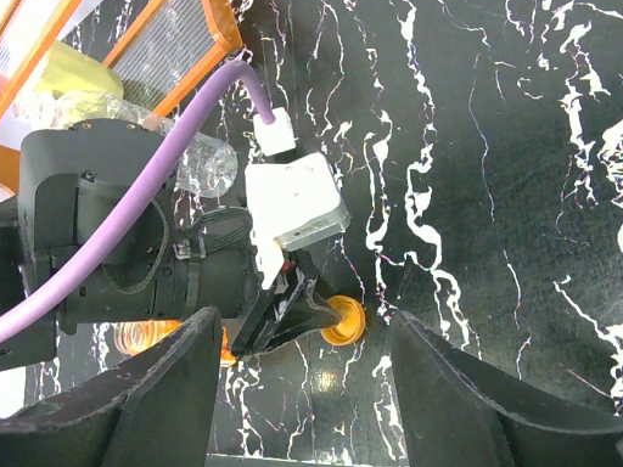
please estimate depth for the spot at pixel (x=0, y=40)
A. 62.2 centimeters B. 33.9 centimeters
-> A. 62.2 centimeters
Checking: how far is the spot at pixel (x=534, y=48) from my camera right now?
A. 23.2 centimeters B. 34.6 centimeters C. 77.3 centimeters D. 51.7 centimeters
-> B. 34.6 centimeters
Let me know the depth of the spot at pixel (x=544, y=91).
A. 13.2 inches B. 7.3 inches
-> A. 13.2 inches
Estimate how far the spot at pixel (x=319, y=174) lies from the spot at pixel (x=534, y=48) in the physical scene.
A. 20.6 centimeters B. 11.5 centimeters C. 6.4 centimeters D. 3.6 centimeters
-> A. 20.6 centimeters
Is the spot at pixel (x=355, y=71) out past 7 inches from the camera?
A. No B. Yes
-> B. Yes
